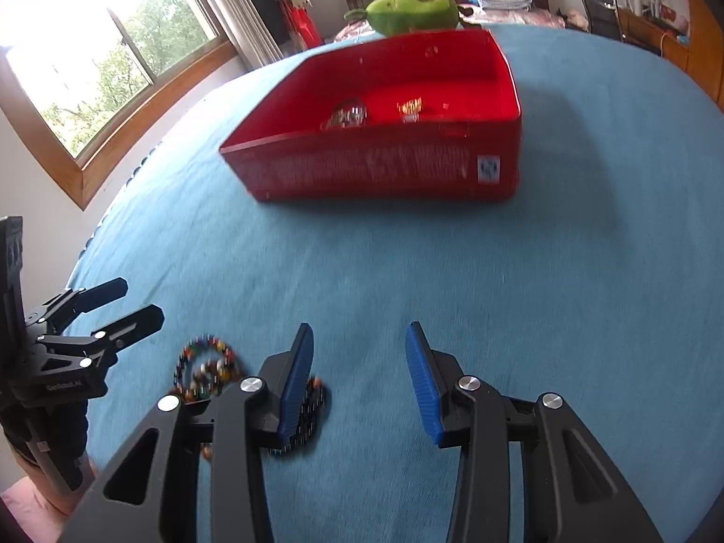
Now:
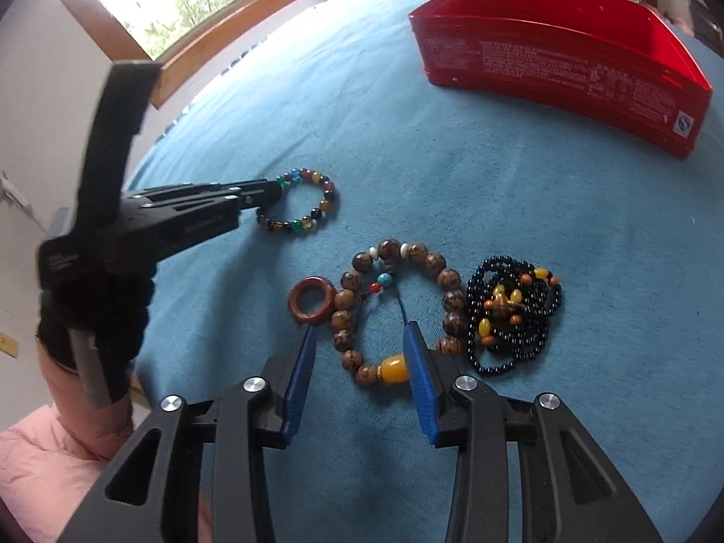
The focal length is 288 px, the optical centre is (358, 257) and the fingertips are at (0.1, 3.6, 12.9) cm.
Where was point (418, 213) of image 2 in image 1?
[231, 337]
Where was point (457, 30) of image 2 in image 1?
[251, 157]
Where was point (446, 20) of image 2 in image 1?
[240, 151]
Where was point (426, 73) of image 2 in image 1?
[250, 192]
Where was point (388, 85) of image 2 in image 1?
[224, 209]
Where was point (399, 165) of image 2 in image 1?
[220, 294]
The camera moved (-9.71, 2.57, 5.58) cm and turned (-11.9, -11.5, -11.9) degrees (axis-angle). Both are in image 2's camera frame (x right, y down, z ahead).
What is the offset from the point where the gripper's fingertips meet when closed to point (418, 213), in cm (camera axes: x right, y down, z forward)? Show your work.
Same point in image 1: (231, 337)
Lens distortion: too large to triangulate
Estimated depth ≈ 16.4 cm
Right of the camera = (x - centre x) × depth / focal length = (418 - 358) × 16.4 / 288 = 3.4 cm
Down from the camera = (y - centre y) × depth / focal length = (213 - 257) × 16.4 / 288 = -2.5 cm
From the fingertips = (right, down, depth) - fingertips = (3.4, -2.5, 16.4) - (0.1, 3.6, 12.9) = (3.3, -6.1, 3.5) cm
Would closing now pinch that exact spot? no
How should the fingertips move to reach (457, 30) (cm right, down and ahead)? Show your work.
Same point in image 1: (251, 157)
Lens distortion: too large to triangulate
Estimated depth ≈ 15.2 cm
Right of the camera ≈ 7.3 cm
Down from the camera ≈ -16.6 cm
From the fingertips = (right, down, depth) - fingertips = (7.3, -16.6, 15.2) - (0.1, 3.6, 12.9) = (7.2, -20.2, 2.3) cm
Would closing now pinch that exact spot? no
